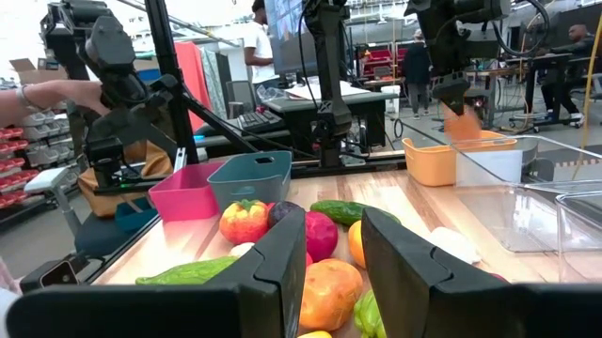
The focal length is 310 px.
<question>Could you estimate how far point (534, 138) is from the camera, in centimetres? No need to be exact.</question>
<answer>54 centimetres</answer>
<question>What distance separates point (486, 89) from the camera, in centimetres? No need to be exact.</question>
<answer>465 centimetres</answer>
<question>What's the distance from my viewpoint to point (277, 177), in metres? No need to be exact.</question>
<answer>0.56 metres</answer>
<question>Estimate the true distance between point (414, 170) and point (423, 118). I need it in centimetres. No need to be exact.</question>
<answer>461 centimetres</answer>
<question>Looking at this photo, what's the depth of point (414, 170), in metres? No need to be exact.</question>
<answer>0.65 metres</answer>
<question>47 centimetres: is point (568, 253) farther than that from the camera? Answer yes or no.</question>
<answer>no</answer>
